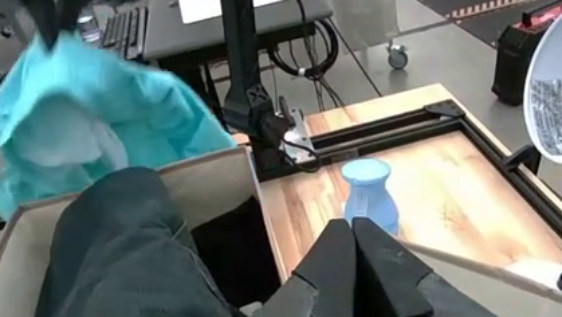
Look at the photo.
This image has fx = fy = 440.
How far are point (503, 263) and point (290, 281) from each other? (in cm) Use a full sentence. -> The segment joining point (503, 263) and point (290, 281) has a length of 59.5 centimeters.
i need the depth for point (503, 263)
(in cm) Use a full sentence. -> From the lens, point (503, 263) is about 57.0 centimeters away.
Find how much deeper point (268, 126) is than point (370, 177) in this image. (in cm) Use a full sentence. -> The additional distance from the camera to point (268, 126), beyond point (370, 177), is 29.5 centimeters.
